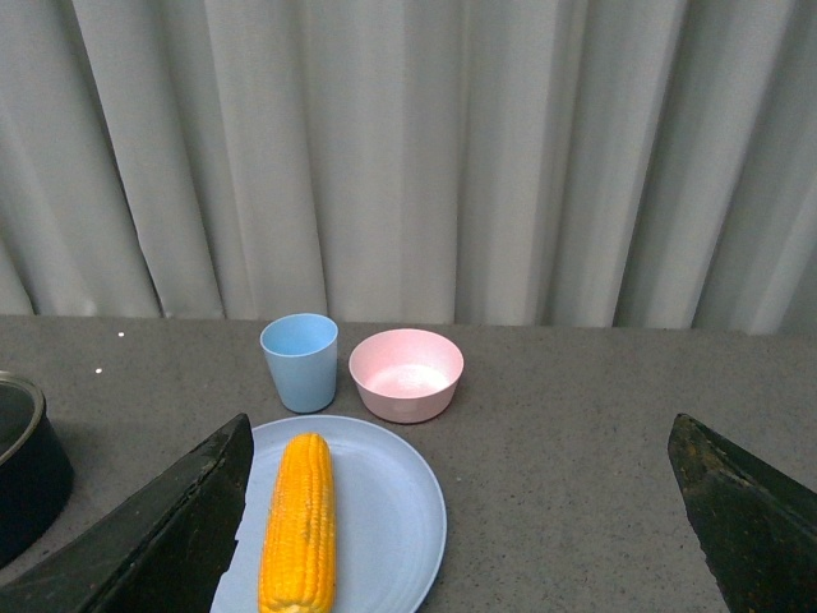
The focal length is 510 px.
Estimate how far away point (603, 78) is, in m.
0.544
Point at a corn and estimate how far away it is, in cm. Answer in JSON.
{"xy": [296, 577], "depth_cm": 31.8}
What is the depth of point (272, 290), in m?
0.659
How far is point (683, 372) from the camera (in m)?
0.583
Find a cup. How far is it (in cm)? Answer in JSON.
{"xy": [299, 344], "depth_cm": 54.6}
